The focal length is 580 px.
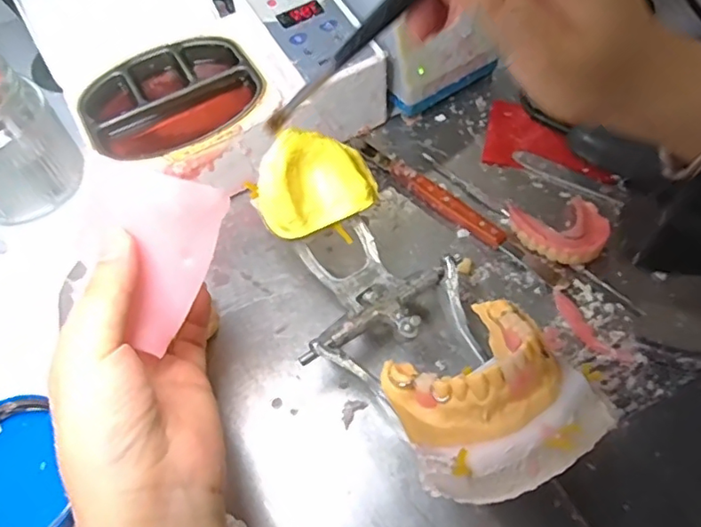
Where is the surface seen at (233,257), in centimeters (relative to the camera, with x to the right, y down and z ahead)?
(-7.3, -0.4, 35.8)

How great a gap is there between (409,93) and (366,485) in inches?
9.84

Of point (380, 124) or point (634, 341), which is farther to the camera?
point (380, 124)

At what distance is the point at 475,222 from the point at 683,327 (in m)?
0.128

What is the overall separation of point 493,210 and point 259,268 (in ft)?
0.494

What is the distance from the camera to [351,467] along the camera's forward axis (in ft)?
0.953

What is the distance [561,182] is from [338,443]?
8.56 inches

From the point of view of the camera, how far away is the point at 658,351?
0.298 meters

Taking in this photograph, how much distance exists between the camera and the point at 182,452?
211 millimetres

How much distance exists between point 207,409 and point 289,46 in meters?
0.235

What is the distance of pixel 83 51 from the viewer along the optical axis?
15.80 inches

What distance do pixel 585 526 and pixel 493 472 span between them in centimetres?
9.6

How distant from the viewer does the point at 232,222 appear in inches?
14.67

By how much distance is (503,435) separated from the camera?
213 millimetres

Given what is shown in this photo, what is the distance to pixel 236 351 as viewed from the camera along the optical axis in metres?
0.324

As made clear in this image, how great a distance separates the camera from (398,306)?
29.2cm

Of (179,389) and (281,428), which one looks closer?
(179,389)

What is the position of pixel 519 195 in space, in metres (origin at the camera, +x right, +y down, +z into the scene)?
(0.107, -0.043, 0.368)

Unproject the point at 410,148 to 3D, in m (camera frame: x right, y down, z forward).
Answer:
(0.041, -0.079, 0.396)

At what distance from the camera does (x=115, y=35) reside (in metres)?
0.409

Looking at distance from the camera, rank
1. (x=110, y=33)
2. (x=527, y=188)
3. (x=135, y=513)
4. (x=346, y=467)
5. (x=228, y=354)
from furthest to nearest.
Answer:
(x=110, y=33) > (x=527, y=188) > (x=228, y=354) > (x=346, y=467) > (x=135, y=513)

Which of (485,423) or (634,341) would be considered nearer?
(485,423)

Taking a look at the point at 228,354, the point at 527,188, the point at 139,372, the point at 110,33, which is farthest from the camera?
the point at 110,33
